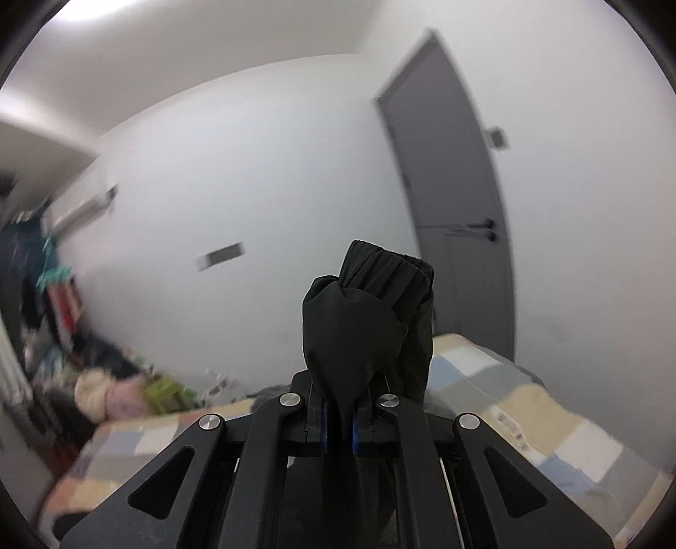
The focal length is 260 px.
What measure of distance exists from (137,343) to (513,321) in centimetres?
244.2

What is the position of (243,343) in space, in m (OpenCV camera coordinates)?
(-0.634, 0.433, 1.704)

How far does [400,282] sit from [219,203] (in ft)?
5.617

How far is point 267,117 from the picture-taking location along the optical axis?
1.492 metres

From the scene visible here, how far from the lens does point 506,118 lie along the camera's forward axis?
0.703 m

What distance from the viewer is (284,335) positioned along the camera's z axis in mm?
1755

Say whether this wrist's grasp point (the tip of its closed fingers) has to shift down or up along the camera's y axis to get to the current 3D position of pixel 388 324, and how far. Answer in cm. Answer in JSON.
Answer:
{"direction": "up", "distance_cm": 2.1}

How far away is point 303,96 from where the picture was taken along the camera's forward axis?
1507 mm

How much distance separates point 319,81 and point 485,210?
1.478 m

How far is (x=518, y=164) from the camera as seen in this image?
757mm

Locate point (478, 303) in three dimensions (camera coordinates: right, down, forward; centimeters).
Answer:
(81.5, 12.2, 131.2)

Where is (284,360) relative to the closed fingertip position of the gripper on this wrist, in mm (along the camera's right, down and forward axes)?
(-359, 528, 1651)

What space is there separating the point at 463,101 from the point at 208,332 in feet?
6.690

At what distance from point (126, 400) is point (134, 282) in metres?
0.838

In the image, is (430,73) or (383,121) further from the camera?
(383,121)

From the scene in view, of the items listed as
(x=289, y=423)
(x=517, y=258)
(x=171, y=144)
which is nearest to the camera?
(x=289, y=423)

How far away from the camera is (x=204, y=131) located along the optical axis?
1.422 metres

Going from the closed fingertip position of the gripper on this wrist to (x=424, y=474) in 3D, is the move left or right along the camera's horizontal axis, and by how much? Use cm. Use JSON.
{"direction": "right", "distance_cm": 1.8}

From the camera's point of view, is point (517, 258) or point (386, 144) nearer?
point (517, 258)

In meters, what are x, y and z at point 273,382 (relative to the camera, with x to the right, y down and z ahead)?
(-0.451, 0.746, 1.788)

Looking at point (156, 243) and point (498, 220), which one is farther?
point (156, 243)

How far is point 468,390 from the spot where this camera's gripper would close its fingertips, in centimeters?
65.8

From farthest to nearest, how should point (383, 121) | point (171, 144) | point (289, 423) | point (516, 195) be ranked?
point (383, 121)
point (171, 144)
point (516, 195)
point (289, 423)

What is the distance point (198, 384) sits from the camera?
5.462ft

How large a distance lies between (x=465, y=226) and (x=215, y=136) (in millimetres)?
1679

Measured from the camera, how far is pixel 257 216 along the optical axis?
160.0 cm

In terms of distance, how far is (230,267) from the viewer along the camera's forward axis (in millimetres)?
1616
